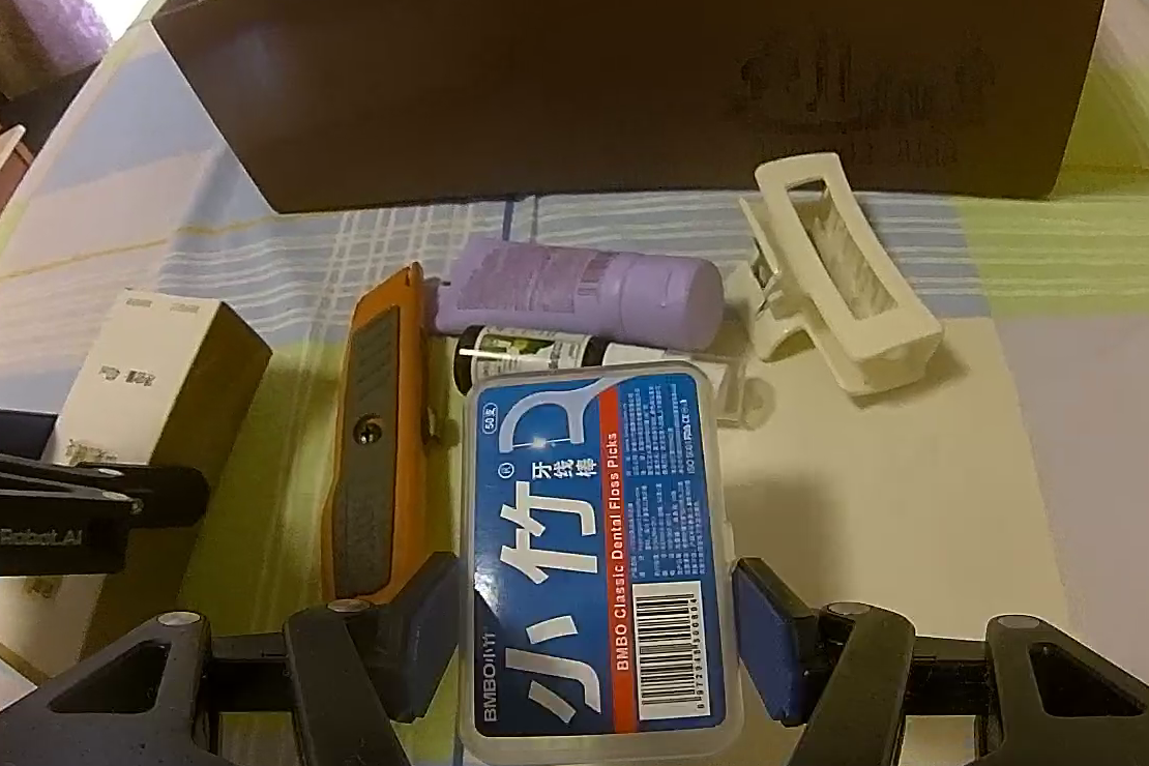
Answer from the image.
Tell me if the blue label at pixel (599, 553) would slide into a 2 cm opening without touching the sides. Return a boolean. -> false
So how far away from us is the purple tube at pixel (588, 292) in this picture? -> 24.0 cm
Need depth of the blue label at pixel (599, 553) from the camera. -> 13.4 cm
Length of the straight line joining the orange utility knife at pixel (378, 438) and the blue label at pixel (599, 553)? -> 12.7 cm
